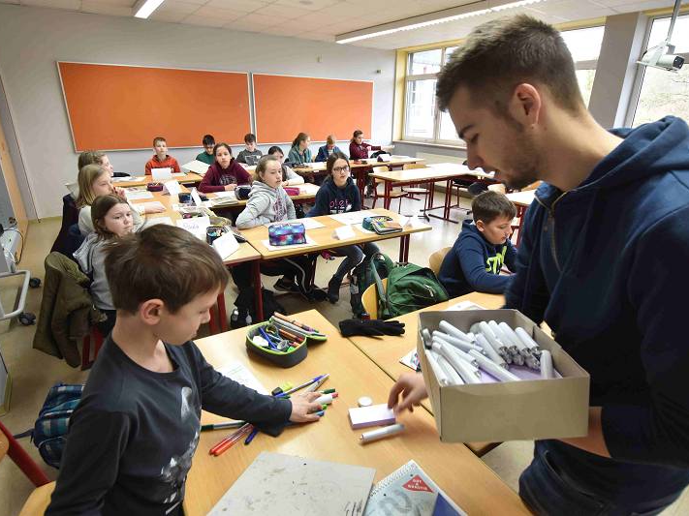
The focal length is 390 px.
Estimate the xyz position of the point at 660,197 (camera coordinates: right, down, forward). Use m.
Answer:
(0.47, -0.09, 0.57)

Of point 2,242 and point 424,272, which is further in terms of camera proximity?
point 2,242

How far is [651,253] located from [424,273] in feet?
5.15

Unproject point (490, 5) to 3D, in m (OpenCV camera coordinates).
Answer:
(1.83, -3.17, 4.86)

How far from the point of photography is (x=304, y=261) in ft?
11.7

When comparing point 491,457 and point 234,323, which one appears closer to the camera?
point 491,457

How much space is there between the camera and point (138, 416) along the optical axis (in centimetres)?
79

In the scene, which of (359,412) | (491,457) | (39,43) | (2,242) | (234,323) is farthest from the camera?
(39,43)

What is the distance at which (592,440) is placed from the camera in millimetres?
667

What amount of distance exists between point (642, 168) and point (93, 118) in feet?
24.1

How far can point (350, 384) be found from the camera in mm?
1257

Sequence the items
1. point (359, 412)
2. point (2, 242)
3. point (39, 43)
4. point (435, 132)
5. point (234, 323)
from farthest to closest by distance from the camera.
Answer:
1. point (435, 132)
2. point (39, 43)
3. point (2, 242)
4. point (234, 323)
5. point (359, 412)

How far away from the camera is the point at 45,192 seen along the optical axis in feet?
19.9

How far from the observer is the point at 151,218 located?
3.30 meters

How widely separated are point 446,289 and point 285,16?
5.60 meters

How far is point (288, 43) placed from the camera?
752 centimetres

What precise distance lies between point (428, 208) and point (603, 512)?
623 cm

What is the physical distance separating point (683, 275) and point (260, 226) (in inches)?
119

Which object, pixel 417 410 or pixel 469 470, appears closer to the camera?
pixel 469 470

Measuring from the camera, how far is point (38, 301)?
3.51 metres

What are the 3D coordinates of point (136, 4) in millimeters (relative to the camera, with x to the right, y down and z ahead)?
(-2844, -3463, 5300)

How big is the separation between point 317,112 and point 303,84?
61 centimetres

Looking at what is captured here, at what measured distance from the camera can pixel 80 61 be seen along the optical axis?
19.1 feet
